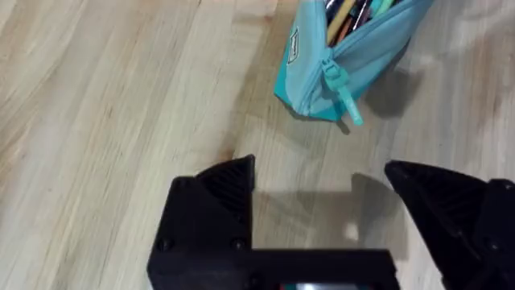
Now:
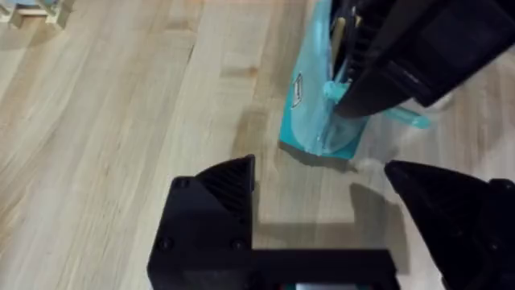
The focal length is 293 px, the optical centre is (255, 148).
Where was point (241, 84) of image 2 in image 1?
[253, 31]
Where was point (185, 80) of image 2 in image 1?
[194, 24]
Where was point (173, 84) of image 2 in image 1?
[182, 28]
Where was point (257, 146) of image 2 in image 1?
[265, 97]
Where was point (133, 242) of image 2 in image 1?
[135, 184]
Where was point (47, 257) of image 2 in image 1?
[48, 193]
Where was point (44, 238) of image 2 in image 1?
[45, 174]
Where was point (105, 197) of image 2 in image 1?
[107, 139]
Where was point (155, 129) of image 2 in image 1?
[161, 73]
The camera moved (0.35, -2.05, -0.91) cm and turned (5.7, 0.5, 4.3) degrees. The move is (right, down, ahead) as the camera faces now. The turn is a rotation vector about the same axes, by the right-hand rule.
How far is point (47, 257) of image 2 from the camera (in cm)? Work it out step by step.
In image 1: (48, 193)
Lens distortion: small
Corrected for the turn = (48, 193) rotated by (-5.7, -0.5, -4.3) degrees = (44, 240)
Shift in y = 240 - 257 = -17 px
Pixels from centre = 240 - 148 = 92 px
Depth = (focal length · move down - pixels from centre · move ahead) / shift = (293 · (-2.05) - 92 · (-0.91)) / (-17) = (-600.65 - (-83.72)) / (-17) = -516.93 / (-17) = 30.4 cm
